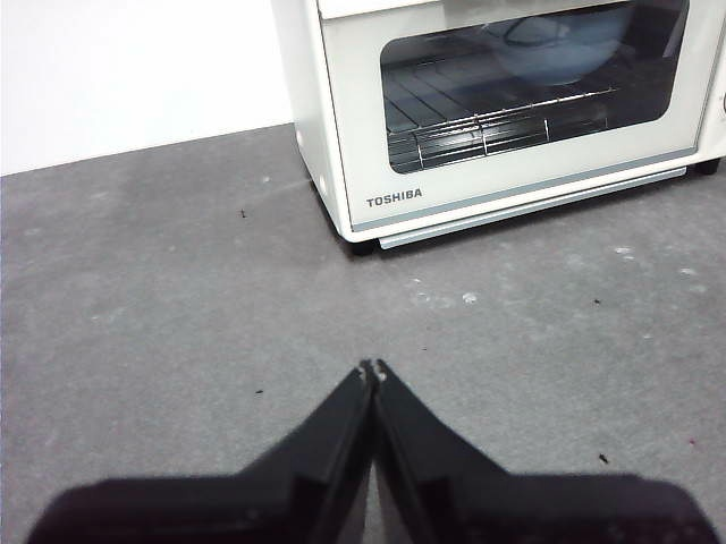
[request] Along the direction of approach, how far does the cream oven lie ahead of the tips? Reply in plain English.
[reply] In the pointing direction, the distance still to close between the jaws and the cream oven is 0.254 m.
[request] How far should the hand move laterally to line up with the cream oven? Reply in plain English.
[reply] With respect to the gripper tips, the lateral displacement of the cream oven is 0.011 m to the right.
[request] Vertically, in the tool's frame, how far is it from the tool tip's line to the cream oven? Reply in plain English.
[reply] In the gripper's frame, the cream oven sits relative to its pointing line, up or down, at 0.034 m up.
